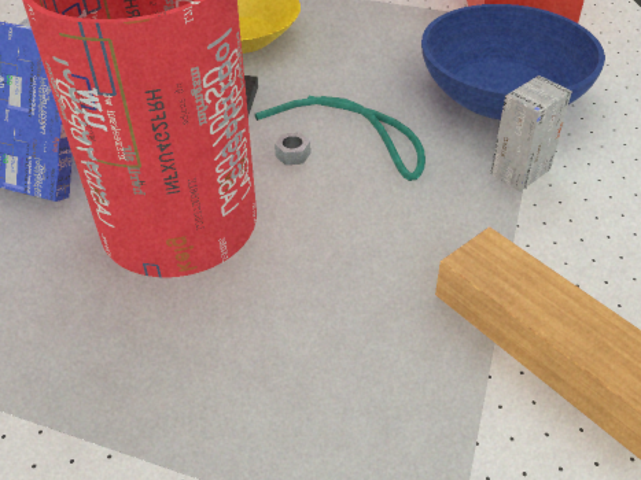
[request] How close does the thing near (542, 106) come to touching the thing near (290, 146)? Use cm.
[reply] 15
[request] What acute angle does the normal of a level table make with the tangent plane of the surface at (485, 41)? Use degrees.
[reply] 40
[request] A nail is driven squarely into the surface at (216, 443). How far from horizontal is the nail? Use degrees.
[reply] 90
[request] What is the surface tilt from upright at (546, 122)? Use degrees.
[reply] 0
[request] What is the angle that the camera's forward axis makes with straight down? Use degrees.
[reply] 44
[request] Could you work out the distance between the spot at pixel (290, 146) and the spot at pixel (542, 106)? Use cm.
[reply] 21
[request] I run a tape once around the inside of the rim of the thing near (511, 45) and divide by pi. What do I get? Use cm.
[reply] 15
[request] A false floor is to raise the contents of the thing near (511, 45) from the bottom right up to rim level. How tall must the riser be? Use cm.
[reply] 4
